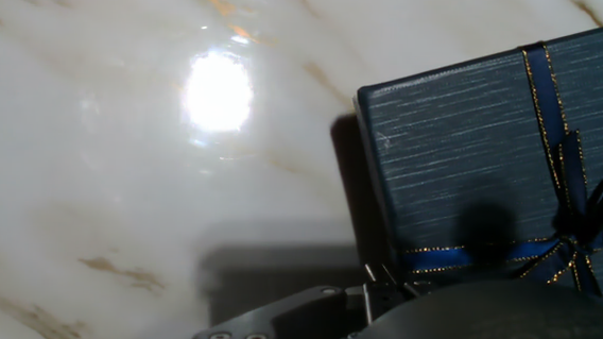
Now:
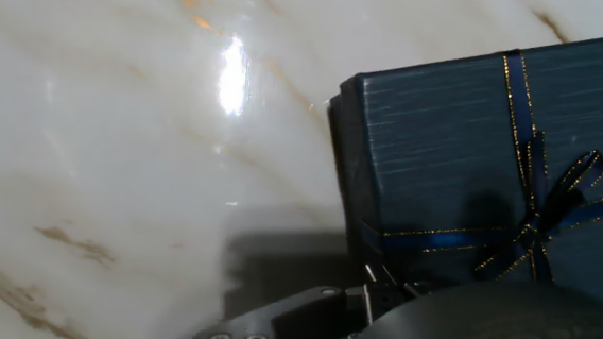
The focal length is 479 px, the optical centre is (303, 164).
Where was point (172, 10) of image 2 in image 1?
[203, 17]
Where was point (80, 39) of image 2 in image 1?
[109, 55]
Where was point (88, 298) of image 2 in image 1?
[138, 328]
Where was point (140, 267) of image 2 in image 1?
[191, 290]
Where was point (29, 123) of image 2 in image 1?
[62, 148]
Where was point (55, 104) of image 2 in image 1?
[89, 125]
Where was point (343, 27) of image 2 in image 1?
[379, 22]
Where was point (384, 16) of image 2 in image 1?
[420, 8]
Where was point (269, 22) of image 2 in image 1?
[303, 23]
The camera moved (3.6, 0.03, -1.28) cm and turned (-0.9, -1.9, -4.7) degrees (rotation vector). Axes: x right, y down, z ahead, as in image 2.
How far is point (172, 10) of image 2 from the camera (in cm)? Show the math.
In image 1: (203, 17)
Lens distortion: small
Without the rotation = (203, 17) rotated by (0.9, 1.9, 4.7) degrees = (232, 3)
Disparity in x = 232 - 172 = 60 px
Pixels from centre = 232 - 303 = -71 px
Depth = (focal length · move right - pixels from centre · move ahead) / disparity = (479 · 3.6 - (-71) · (-1.28)) / 60 = (1724.4 - 90.88) / 60 = 1633.52 / 60 = 27.2 cm
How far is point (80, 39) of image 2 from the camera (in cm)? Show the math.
In image 1: (109, 55)
Lens distortion: small
Without the rotation = (109, 55) rotated by (0.9, 1.9, 4.7) degrees = (136, 34)
Disparity in x = 136 - 80 = 56 px
Pixels from centre = 136 - 303 = -167 px
Depth = (focal length · move right - pixels from centre · move ahead) / disparity = (479 · 3.6 - (-167) · (-1.28)) / 56 = (1724.4 - 213.76) / 56 = 1510.64 / 56 = 27.0 cm
